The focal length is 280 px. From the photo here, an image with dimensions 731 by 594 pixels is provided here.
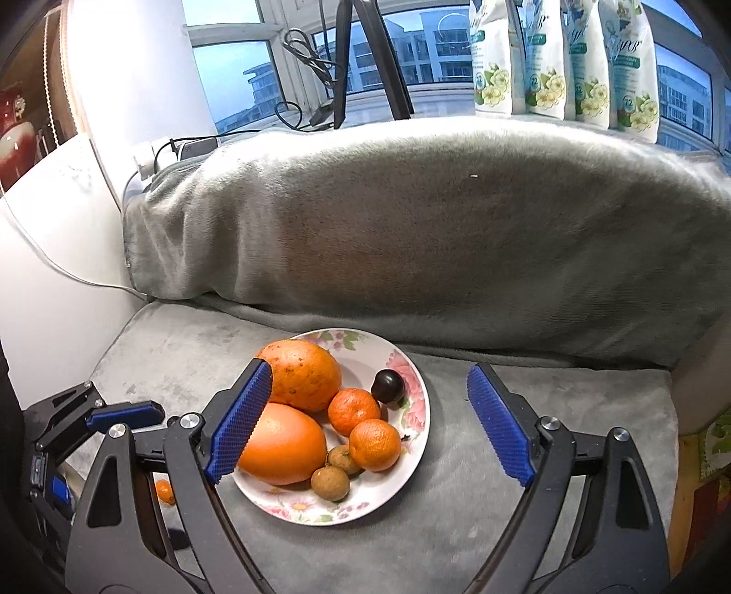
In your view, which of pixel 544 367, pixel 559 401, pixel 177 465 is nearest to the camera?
pixel 177 465

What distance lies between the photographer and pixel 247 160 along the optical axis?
21.3 cm

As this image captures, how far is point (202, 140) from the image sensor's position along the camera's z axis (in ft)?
1.060

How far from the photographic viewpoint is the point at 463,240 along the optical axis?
7.11 inches

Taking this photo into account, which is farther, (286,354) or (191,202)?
(191,202)

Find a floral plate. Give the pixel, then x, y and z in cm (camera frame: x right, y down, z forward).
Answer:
[413, 413], at (3.5, 9.4, 19.6)

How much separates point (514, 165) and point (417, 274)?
0.366 ft

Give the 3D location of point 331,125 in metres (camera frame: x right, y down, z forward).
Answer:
(-0.042, -0.189, 0.285)

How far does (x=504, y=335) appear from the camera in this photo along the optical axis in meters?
0.222

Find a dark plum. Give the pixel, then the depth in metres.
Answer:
[388,386], 0.203 metres

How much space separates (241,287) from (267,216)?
0.459 ft

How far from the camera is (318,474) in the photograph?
6.24 inches

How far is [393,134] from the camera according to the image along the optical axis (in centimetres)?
16.3

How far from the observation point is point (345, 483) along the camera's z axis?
15.4 centimetres

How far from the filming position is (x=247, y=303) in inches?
14.21

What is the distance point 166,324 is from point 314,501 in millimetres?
388

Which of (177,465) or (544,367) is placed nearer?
(177,465)

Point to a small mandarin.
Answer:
(164, 491)

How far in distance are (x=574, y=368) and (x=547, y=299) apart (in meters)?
0.092

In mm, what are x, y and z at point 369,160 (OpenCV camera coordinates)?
(1, -83, 169)

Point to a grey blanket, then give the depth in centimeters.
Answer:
[433,237], 18.8 centimeters
